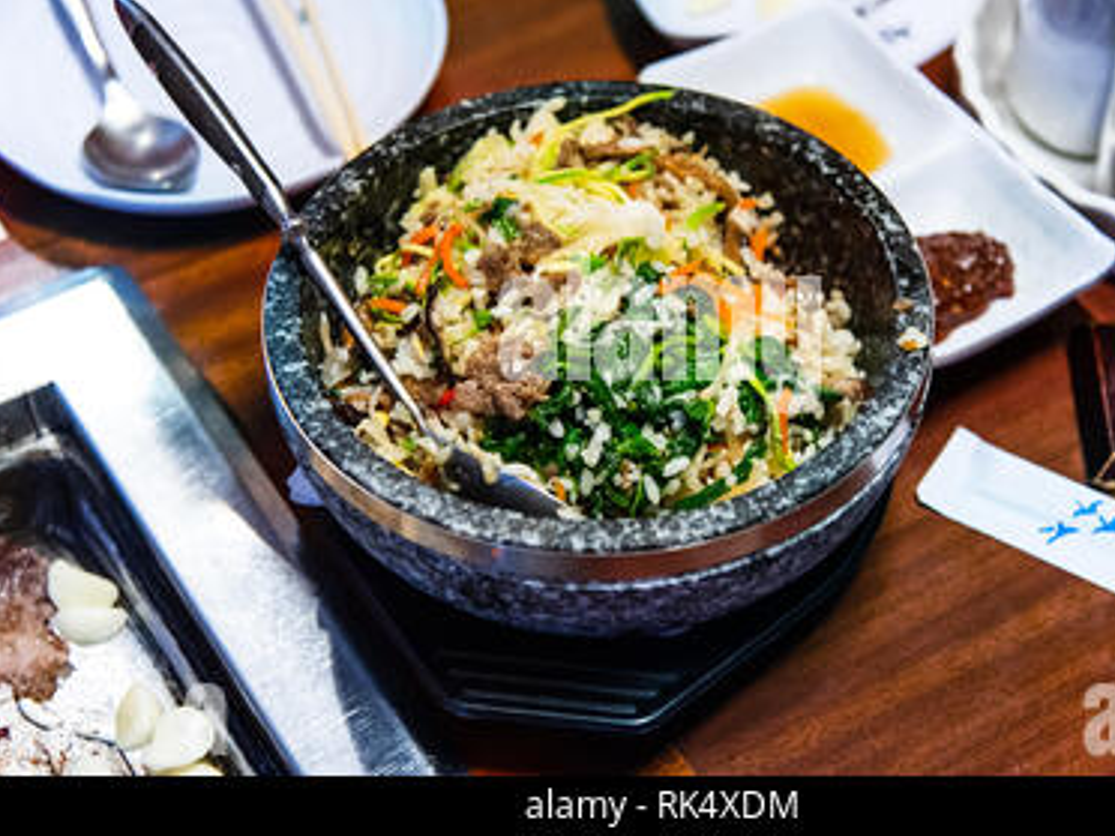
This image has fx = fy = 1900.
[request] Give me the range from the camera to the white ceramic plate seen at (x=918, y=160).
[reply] 62.8 centimeters.
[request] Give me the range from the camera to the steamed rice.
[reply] 51.1 centimeters.
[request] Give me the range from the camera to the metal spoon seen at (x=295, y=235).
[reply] 50.9 centimeters.
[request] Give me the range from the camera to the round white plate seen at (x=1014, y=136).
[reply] 64.7 centimeters.
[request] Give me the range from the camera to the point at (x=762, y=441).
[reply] 51.1 centimeters.
